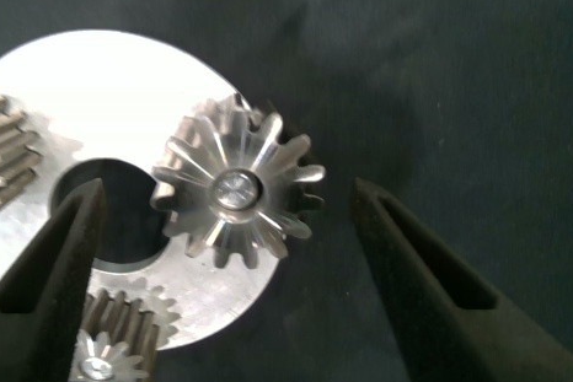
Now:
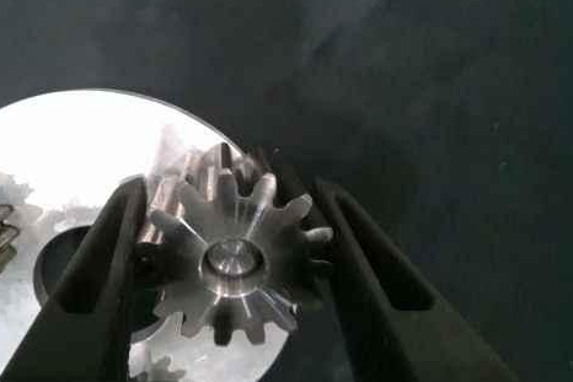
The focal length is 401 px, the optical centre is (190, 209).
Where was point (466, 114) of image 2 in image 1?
[409, 96]
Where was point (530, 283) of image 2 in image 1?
[456, 250]
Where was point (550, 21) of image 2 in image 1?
[483, 18]
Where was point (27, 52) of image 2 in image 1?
[28, 13]
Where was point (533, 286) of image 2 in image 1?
[458, 253]
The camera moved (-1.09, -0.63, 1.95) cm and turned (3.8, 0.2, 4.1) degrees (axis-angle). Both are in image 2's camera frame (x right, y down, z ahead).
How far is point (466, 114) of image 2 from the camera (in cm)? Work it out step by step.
In image 1: (409, 96)
Lens distortion: small
With the camera's turn undone = (409, 96) rotated by (-3.8, -0.2, -4.1) degrees = (396, 109)
Shift in x = 396 - 466 = -70 px
Pixels from centre = 396 - 190 = 206 px
Depth = (focal length * move right - pixels from centre * move ahead) / shift = (401 * (-1.09) - 206 * 1.95) / (-70) = (-437.09 - 401.7) / (-70) = -838.79 / (-70) = 12.0 cm
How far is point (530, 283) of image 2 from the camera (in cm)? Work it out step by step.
In image 1: (456, 250)
Lens distortion: small
With the camera's turn undone = (456, 250) rotated by (-3.8, -0.2, -4.1) degrees = (459, 258)
Shift in x = 459 - 530 = -71 px
Pixels from centre = 459 - 190 = 269 px
Depth = (focal length * move right - pixels from centre * move ahead) / shift = (401 * (-1.09) - 269 * 1.95) / (-71) = (-437.09 - 524.55) / (-71) = -961.64 / (-71) = 13.5 cm
